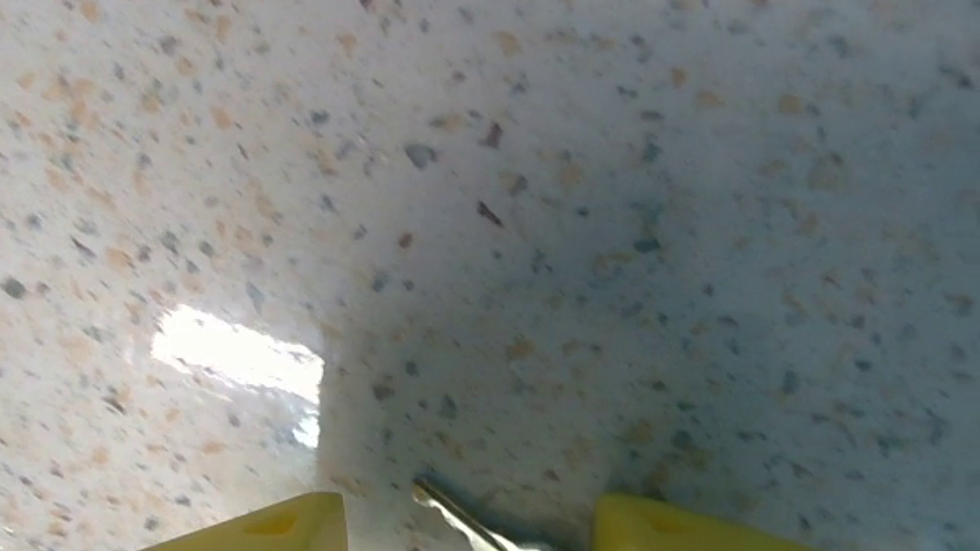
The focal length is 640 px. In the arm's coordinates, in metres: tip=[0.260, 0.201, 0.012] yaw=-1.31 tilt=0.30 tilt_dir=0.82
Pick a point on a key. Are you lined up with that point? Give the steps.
Key: at (485, 540)
Spot straight below the gripper: (473, 510)
Error right in the image: about 0.002 m
Error up in the image: about -0.005 m
Image right, in the arm's axes = (cos(yaw), sin(yaw)) = (cos(-1.31), sin(-1.31)) = (0.258, -0.966)
Image up, in the arm's axes = (-sin(yaw), cos(yaw)) = (0.966, 0.258)
Move = error right * image right + error up * image up = 0.002 * (0.258, -0.966) + (-0.005) * (0.966, 0.258) = (-0.004, -0.003) m
Goal = tip + move = (0.260, 0.201) + (-0.004, -0.003) = (0.256, 0.198) m
Distance to move = sqrt((-0.004)^2 + (-0.003)^2) = 0.005 m
Lined up (within 0.02 m)? 0.005 < 0.02, so yes
